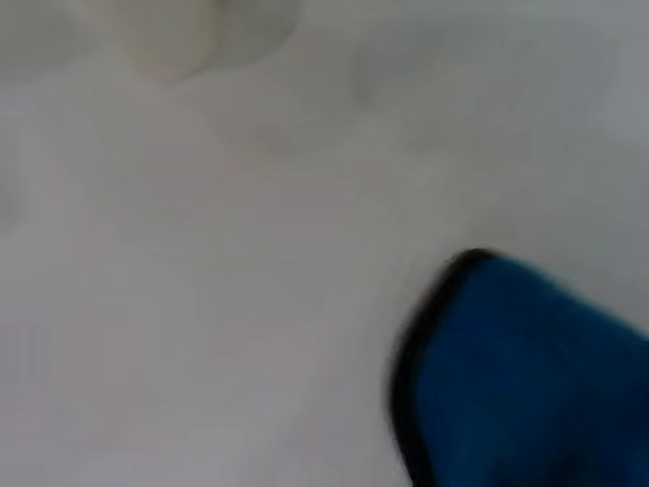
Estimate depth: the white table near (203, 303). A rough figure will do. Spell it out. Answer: twenty-three centimetres
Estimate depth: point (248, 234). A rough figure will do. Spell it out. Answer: twenty-four centimetres
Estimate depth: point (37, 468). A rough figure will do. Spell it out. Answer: twenty-one centimetres
